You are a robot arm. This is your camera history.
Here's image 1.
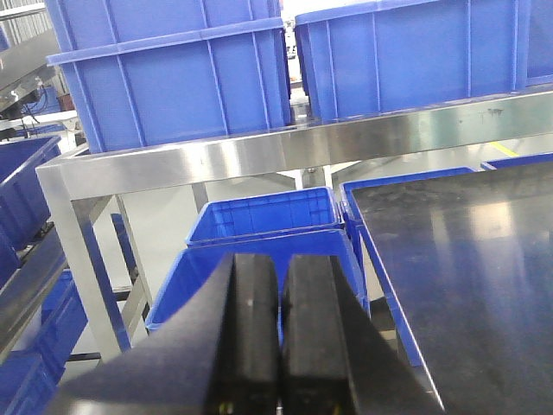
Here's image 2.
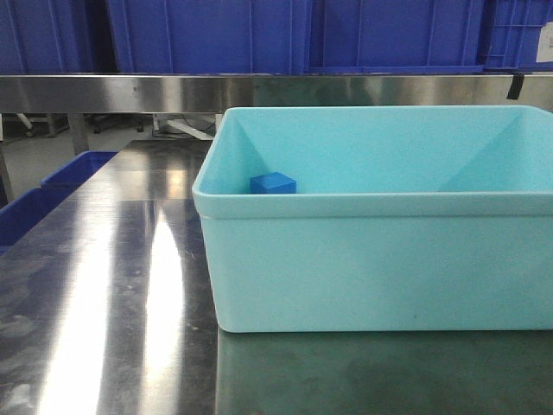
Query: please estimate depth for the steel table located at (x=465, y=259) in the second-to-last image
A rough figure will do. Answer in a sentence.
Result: The distance from the camera to the steel table located at (x=465, y=259) in the second-to-last image is 41 cm.
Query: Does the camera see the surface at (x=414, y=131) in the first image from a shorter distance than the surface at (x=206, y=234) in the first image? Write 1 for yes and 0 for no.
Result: 1
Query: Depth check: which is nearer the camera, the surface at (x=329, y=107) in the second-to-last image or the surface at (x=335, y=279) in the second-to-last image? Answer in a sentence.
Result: Comparing how far the surface at (x=329, y=107) in the second-to-last image and the surface at (x=335, y=279) in the second-to-last image are from the camera, the nearer is the surface at (x=335, y=279) in the second-to-last image.
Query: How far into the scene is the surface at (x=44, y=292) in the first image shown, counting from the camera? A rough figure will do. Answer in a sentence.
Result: Along the camera's viewing axis, the surface at (x=44, y=292) in the first image shown is 97 cm out.
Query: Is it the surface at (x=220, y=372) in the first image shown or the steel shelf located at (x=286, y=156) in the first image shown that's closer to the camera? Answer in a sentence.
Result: Of the two, the surface at (x=220, y=372) in the first image shown and the steel shelf located at (x=286, y=156) in the first image shown, the one nearest the camera is the surface at (x=220, y=372) in the first image shown.
